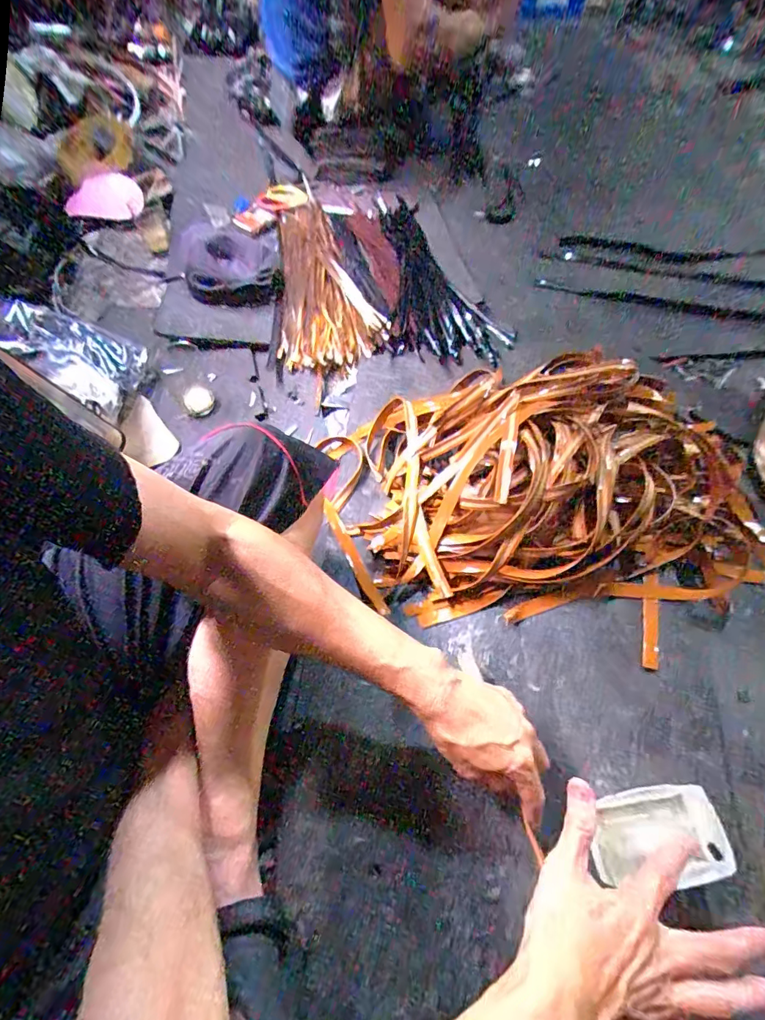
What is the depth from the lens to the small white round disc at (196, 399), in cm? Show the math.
Edges: (198, 384), (198, 418)
True span parallel to the image plane: about 5.3 cm
Span in the image = 418 - 384 = 34 px
Focal length: about 460 px
Depth = focal length * true span / span in the image = 460 * 5.3 / 34 = 71.7 cm
